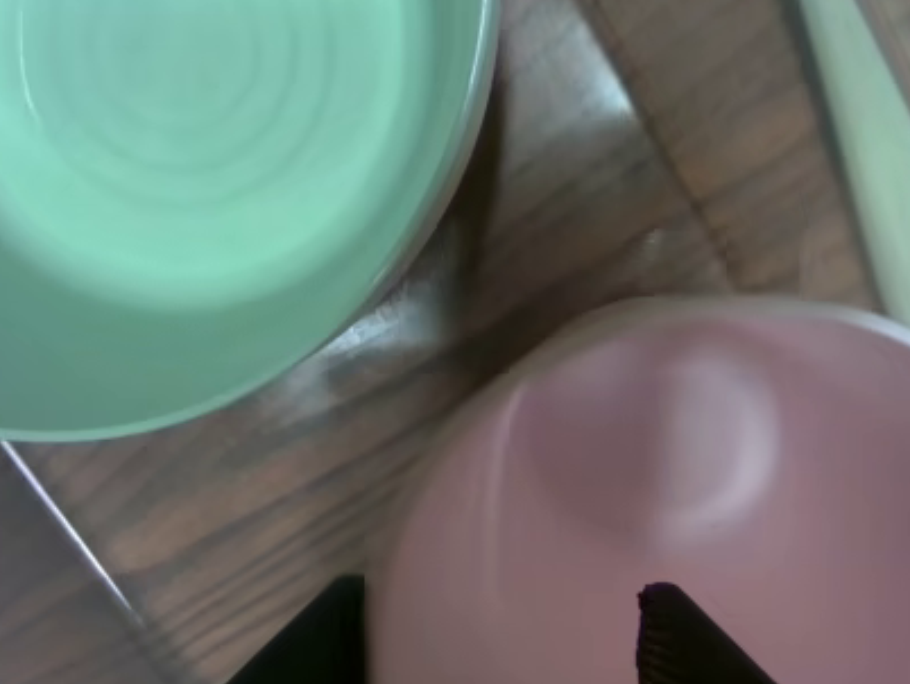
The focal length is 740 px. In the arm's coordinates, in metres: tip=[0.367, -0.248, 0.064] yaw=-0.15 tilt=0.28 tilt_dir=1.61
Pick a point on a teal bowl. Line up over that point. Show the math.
Teal bowl: pixel (130, 132)
Where the gripper would land: (524, 459)
Gap right in the image ≈ -0.074 m
Gap up in the image ≈ 0.065 m
Image right, in the arm's axes = (cos(yaw), sin(yaw)) = (cos(-0.15), sin(-0.15)) = (0.989, -0.149)
Image up, in the arm's axes = (-sin(yaw), cos(yaw)) = (0.149, 0.989)
Move = gap right × image right + gap up × image up = -0.074 × (0.989, -0.149) + 0.065 × (0.149, 0.989) = (-0.064, 0.075) m
Target = tip + move = (0.367, -0.248) + (-0.064, 0.075) = (0.303, -0.173) m
Length of the move = √((-0.064)² + 0.075²) = 0.099 m
Lined up before the move (within 0.02 m)? 0.099 ≥ 0.02, so no
